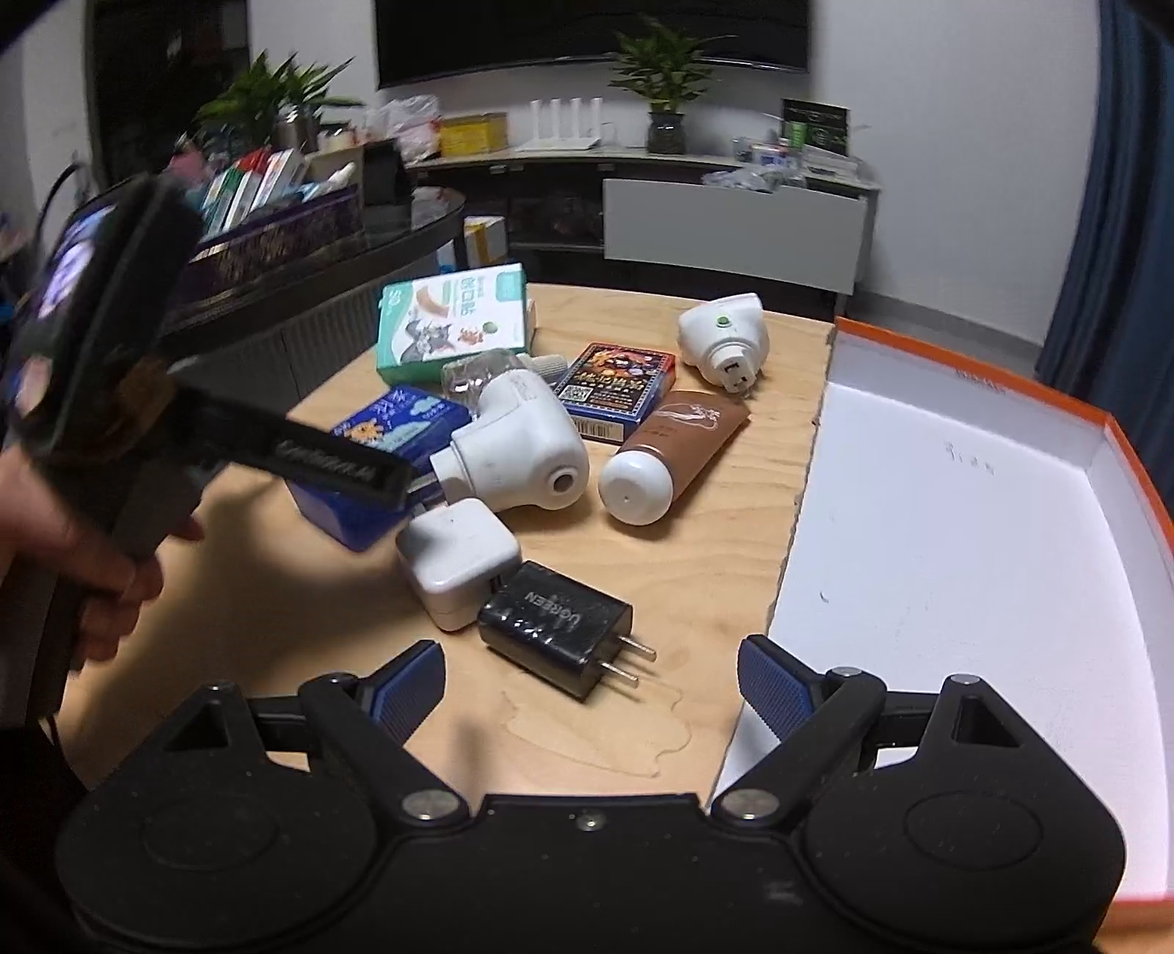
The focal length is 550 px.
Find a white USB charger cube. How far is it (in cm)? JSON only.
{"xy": [454, 551], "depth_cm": 19.1}
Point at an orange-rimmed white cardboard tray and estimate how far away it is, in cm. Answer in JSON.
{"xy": [984, 525], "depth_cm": 23.8}
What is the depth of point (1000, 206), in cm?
110.8
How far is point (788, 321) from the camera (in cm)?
44.1
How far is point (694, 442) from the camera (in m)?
0.25
